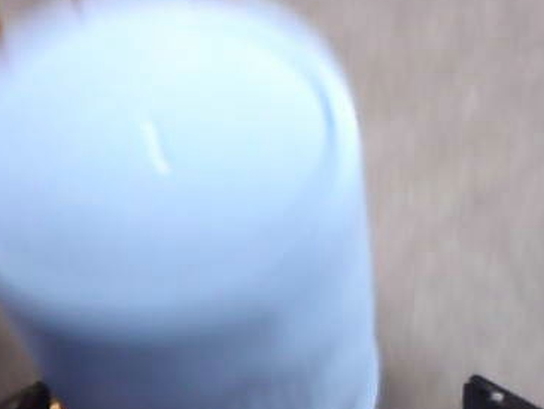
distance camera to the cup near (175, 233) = 8.2 centimetres.
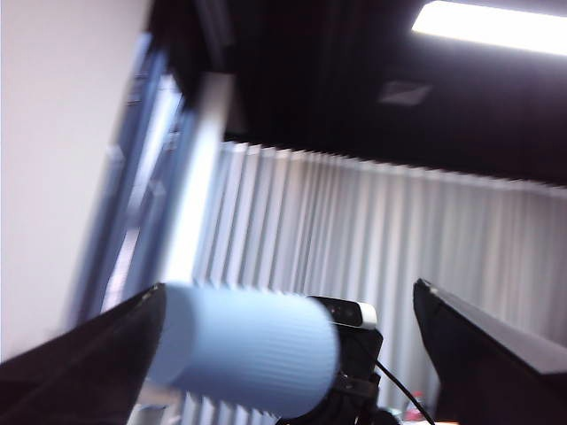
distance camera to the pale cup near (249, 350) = 19.8 centimetres.
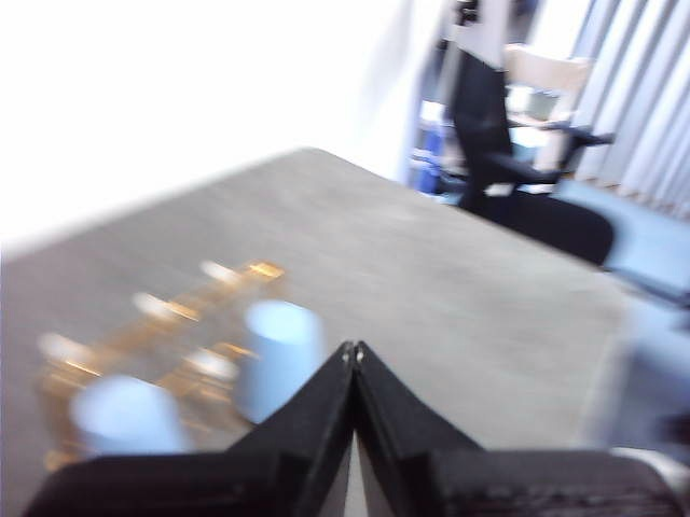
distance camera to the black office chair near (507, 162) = 153.4 centimetres.
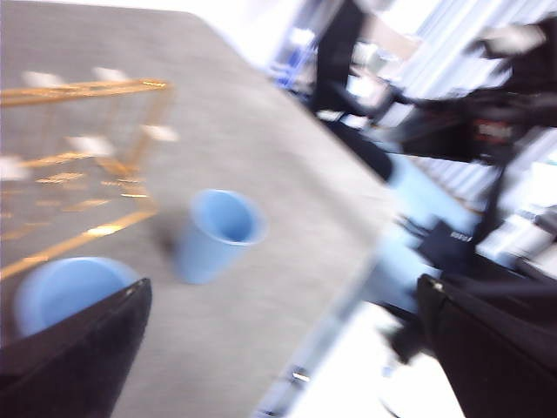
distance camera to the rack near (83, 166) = 52.8 centimetres.
